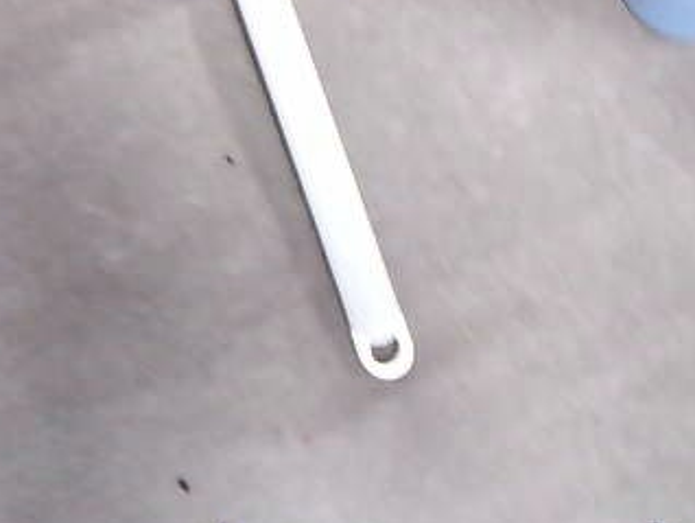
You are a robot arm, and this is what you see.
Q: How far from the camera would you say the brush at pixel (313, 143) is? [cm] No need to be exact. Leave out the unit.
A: 38
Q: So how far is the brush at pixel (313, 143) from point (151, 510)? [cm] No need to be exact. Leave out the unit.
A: 15
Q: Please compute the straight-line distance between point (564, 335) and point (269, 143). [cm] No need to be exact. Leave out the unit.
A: 13
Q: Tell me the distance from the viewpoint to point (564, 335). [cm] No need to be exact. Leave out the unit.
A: 36
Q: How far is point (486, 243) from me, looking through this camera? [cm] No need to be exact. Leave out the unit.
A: 38
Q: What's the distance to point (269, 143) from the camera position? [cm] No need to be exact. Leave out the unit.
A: 38
